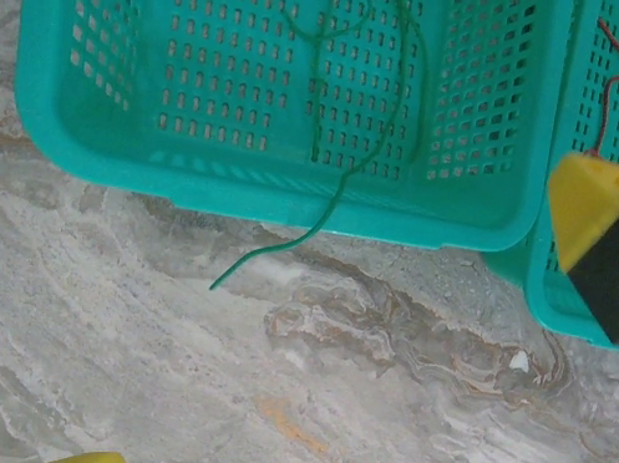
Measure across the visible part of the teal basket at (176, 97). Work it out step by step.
Real size: about 26.4 cm
Edges: (24, 123), (552, 123)
Size in the image = 552 - 24 = 528 px
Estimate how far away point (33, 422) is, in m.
0.296
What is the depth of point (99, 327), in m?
0.304
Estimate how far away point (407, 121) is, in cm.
35.8
